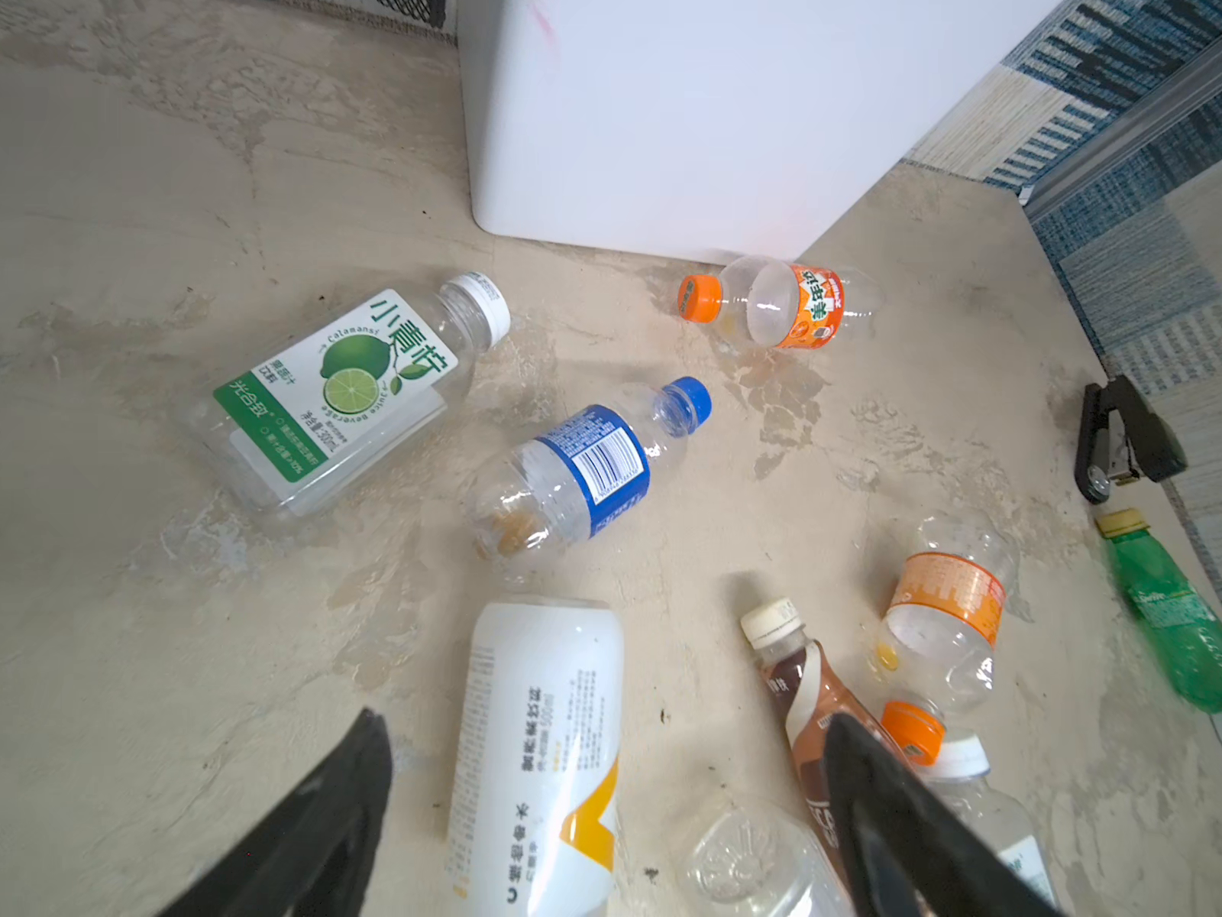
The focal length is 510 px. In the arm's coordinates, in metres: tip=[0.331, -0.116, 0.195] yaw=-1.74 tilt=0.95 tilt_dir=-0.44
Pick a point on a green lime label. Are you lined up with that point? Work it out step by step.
Green lime label: pixel (353, 380)
Spot straight below the gripper: (494, 720)
Gap right in the picture ≈ -0.073 m
Gap up in the picture ≈ 0.135 m
Picture right, in the arm's axes = (cos(yaw), sin(yaw)) = (cos(-1.74), sin(-1.74)) = (-0.168, -0.986)
Picture up, in the arm's axes = (-sin(yaw), cos(yaw)) = (0.986, -0.168)
Move = gap right · picture right + gap up · picture up = -0.073 · (-0.168, -0.986) + 0.135 · (0.986, -0.168) = (0.145, 0.049) m
Target = tip + move = (0.331, -0.116) + (0.145, 0.049) = (0.476, -0.067) m
Length of the move = √(0.145² + 0.049²) = 0.153 m
Lined up (within 0.02 m)? 0.153 ≥ 0.02, so no
